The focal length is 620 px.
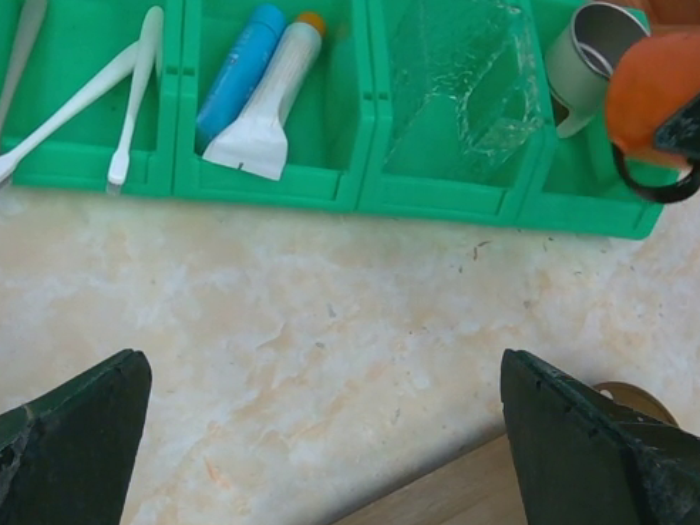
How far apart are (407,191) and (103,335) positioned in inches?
8.56

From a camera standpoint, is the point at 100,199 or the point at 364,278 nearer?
the point at 100,199

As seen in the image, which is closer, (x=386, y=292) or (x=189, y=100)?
(x=189, y=100)

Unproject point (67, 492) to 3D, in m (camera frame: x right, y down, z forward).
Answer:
(-0.047, 0.039, 0.099)

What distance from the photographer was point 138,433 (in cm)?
14.0

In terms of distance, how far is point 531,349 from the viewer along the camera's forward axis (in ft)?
1.50

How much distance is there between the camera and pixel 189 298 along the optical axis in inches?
15.45

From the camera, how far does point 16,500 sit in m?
0.08

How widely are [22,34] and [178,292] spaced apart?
198mm

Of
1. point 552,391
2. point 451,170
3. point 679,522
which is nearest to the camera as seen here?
point 679,522

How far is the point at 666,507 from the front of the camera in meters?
0.08

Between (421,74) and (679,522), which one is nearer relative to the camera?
(679,522)

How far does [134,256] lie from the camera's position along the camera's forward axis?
1.284ft

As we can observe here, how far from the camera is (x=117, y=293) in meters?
0.38

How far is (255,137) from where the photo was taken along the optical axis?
39.6 cm

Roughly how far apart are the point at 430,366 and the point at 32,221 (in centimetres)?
27.9

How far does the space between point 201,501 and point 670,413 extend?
353 millimetres

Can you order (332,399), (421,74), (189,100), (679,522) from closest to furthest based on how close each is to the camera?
(679,522), (189,100), (332,399), (421,74)

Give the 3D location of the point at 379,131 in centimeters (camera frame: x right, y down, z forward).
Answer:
(1.8, -8.2, 39.1)

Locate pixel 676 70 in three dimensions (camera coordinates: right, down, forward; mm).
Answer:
(191, -113, 372)

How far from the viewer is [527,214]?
1.484 ft

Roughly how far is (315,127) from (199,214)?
112 millimetres

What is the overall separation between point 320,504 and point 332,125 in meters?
0.26
